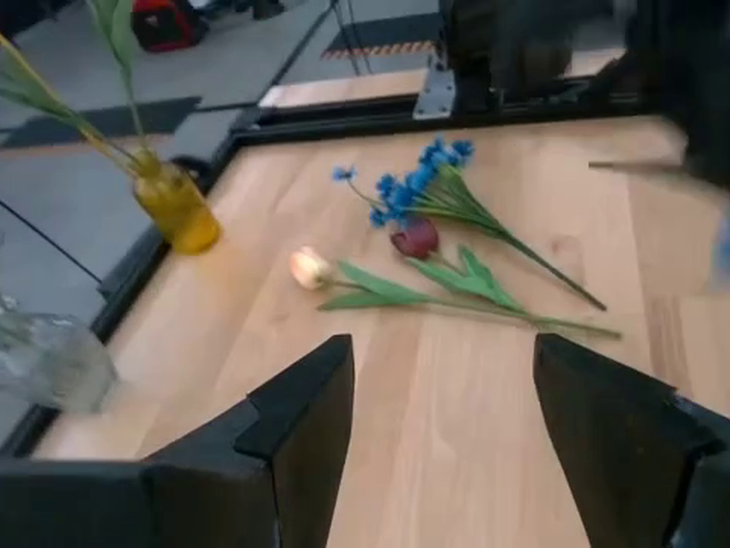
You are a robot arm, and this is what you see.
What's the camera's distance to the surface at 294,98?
about 82.4cm
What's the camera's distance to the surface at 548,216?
about 50.3cm
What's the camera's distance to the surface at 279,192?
about 66.3cm
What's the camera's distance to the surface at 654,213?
about 46.7cm
